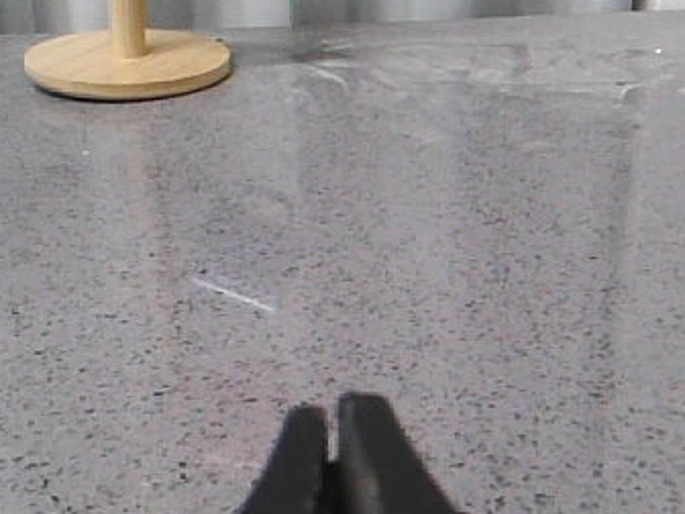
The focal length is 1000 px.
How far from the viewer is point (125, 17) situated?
611 mm

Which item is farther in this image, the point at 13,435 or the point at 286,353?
the point at 286,353

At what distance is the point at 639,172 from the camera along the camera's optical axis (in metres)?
0.467

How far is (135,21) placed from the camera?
2.016ft

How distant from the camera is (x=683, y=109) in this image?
1.809ft

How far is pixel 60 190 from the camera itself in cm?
45.8

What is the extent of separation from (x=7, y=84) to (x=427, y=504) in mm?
582

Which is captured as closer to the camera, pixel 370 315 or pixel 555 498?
pixel 555 498

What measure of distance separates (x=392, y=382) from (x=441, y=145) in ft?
0.715

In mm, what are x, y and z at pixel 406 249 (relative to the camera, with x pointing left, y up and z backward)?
(-25, 3, -396)

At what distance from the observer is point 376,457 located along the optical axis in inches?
3.86

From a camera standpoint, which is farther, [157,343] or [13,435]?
[157,343]

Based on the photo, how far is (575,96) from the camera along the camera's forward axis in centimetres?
57.7

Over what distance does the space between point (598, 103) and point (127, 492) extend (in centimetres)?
38.9

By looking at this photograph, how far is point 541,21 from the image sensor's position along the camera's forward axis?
2.451ft

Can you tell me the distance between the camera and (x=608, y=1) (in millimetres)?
780

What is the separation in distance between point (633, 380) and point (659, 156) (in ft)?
0.675

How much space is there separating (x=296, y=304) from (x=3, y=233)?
14.0 centimetres

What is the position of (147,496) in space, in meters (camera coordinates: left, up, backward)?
(0.051, -0.062, -0.265)

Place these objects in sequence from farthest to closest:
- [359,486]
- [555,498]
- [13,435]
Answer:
[13,435]
[555,498]
[359,486]

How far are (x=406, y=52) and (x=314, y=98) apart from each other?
4.75 inches

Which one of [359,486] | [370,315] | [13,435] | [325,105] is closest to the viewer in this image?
[359,486]

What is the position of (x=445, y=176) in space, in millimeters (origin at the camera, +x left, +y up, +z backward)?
(-48, 38, -467)
